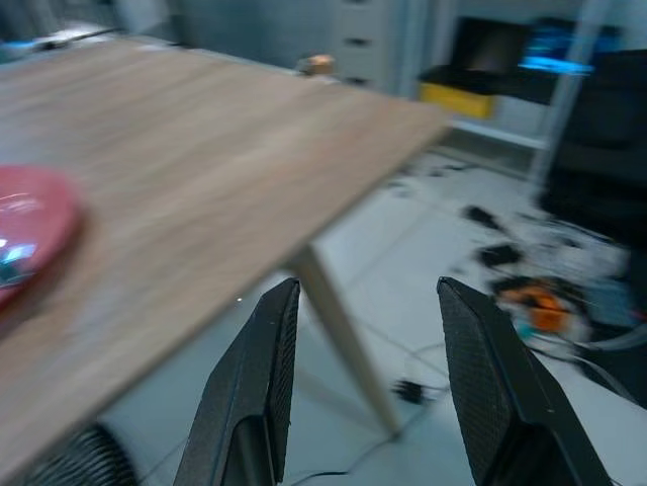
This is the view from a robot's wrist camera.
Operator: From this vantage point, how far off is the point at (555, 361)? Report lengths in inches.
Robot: 35.7
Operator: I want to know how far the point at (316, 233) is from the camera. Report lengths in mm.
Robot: 310
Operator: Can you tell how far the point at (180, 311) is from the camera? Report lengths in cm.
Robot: 25.9
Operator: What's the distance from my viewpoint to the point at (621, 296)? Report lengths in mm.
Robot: 988
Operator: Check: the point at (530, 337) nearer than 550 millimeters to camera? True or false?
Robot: false
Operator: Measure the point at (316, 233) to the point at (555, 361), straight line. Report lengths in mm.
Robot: 841
